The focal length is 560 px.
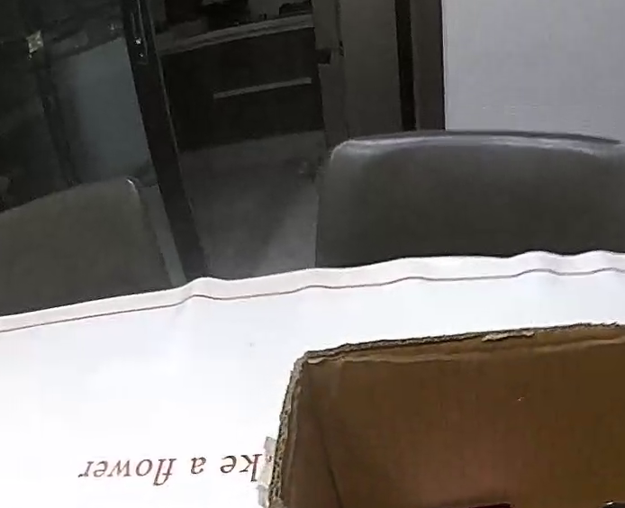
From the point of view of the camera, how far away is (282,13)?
3251mm

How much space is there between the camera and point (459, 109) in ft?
4.197

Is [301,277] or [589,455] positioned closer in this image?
[589,455]

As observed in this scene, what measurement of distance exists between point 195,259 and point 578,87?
1185 mm

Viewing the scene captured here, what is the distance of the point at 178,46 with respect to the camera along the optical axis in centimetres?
312.5

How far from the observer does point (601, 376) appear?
0.216 metres

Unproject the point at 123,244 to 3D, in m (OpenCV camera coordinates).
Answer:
(-0.228, -0.021, 0.644)

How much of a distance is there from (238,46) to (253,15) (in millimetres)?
336

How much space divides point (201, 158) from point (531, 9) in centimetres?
250.9

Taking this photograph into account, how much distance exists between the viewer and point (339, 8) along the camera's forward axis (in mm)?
1423

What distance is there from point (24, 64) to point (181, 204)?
68.4cm

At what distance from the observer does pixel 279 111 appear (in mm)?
3291

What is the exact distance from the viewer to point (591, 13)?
1101 mm

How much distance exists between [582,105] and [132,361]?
3.858ft

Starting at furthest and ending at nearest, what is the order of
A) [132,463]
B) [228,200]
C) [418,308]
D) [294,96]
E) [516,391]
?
1. [294,96]
2. [228,200]
3. [418,308]
4. [132,463]
5. [516,391]

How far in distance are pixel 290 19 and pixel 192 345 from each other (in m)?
2.887

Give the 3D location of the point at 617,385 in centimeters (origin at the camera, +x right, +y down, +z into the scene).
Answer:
(13.7, 5.6, 21.7)

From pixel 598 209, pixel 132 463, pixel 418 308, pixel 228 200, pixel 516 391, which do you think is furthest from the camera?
pixel 228 200

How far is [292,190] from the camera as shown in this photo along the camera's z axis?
8.731 ft

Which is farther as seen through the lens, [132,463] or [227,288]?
[227,288]

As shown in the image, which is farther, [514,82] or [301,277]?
[514,82]

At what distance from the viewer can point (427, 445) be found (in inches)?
9.55

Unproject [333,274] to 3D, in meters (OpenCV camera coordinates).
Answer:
(0.022, 0.021, 0.568)
